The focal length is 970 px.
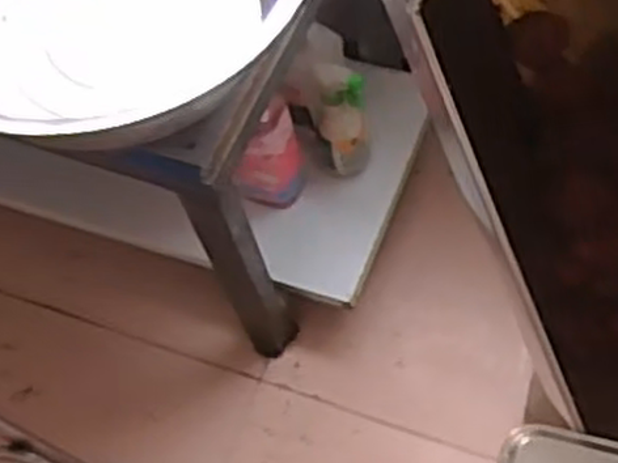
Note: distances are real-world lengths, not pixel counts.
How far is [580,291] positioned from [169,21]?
65.1 cm

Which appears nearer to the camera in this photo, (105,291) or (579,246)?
(579,246)

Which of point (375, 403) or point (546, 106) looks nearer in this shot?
point (546, 106)

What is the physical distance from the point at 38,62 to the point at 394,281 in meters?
0.61

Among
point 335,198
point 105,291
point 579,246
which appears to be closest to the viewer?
point 579,246

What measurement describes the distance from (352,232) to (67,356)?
473mm

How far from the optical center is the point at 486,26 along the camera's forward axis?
63.2 cm

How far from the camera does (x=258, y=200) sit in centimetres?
137.9

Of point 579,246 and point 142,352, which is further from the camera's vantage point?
point 142,352

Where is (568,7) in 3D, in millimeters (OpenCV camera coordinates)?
(174, -150, 637)

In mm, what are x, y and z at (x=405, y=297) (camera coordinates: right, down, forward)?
(143, 98, 1424)

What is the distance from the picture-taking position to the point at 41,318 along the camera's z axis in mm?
1544

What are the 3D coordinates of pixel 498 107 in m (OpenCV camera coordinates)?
(0.127, -0.083, 0.642)

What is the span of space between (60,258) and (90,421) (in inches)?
12.28

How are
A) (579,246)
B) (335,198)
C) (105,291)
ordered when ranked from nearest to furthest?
(579,246) < (335,198) < (105,291)

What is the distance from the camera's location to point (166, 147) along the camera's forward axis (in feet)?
3.21

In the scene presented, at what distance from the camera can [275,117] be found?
49.36 inches

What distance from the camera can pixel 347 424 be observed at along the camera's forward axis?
138.3cm

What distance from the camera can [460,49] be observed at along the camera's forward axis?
63.7 cm

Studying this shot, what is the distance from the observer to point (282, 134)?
128.0 cm

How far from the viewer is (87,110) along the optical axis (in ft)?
3.53

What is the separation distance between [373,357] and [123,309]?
15.70 inches

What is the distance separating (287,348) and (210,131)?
0.50 metres
